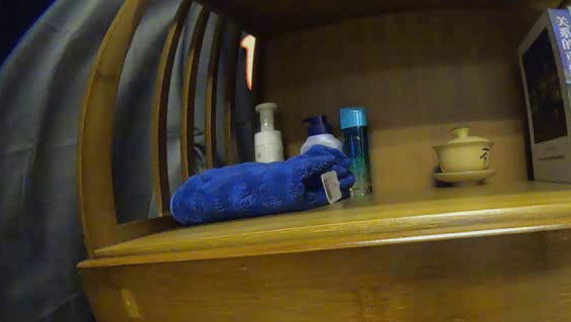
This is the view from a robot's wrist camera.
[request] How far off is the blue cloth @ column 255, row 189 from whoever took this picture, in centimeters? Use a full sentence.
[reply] The blue cloth @ column 255, row 189 appears at a camera distance of 31.2 centimeters.
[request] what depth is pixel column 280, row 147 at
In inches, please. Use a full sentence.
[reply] Pixel column 280, row 147 lies at roughly 21.6 inches from the camera.
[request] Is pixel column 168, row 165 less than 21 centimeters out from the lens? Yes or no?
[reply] no
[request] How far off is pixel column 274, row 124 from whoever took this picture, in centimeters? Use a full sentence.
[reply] The camera sees pixel column 274, row 124 at a depth of 59.7 centimeters.
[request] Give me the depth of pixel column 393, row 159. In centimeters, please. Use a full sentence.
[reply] Pixel column 393, row 159 lies at roughly 50.2 centimeters from the camera.
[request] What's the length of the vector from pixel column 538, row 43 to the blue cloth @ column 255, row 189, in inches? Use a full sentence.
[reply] A string stretched from pixel column 538, row 43 to the blue cloth @ column 255, row 189 would measure 14.9 inches.
